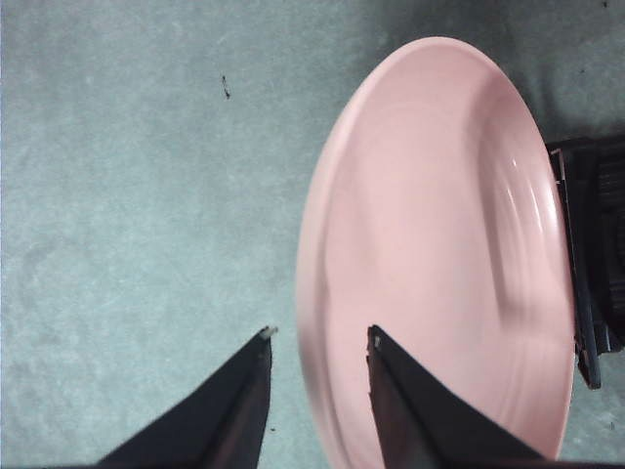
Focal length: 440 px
Q: Give me the difference in range between the point at (16, 405) and the point at (351, 303), the first being farther. Use centimetres.
A: 24.7
Q: I'd like the distance from the camera to the point at (529, 63). Use centimetres.
A: 25.8
Q: The point at (373, 338) is it farther from camera than the point at (418, 120)? (yes/no)
A: No.
Q: Estimate the distance from the camera to the point at (118, 71). Use centimetres.
A: 34.3
Q: Range to the point at (329, 298) (centimetres)?
A: 14.9
